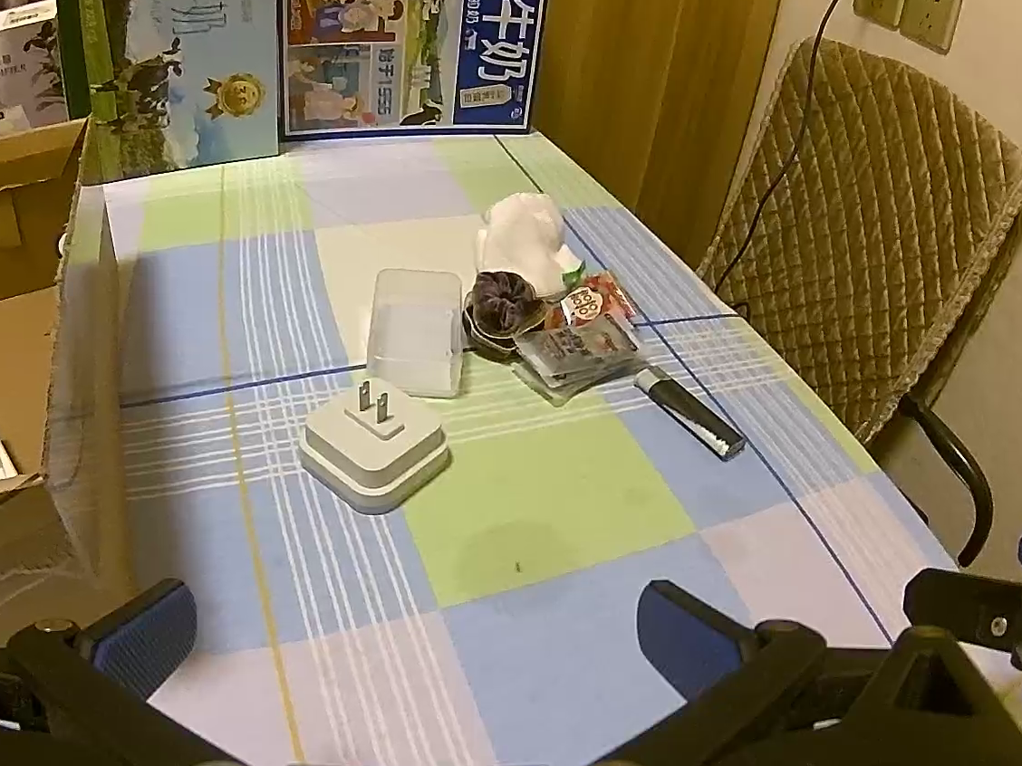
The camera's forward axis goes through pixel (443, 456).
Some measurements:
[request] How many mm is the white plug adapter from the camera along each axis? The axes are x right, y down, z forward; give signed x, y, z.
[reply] [-23, 13, 336]
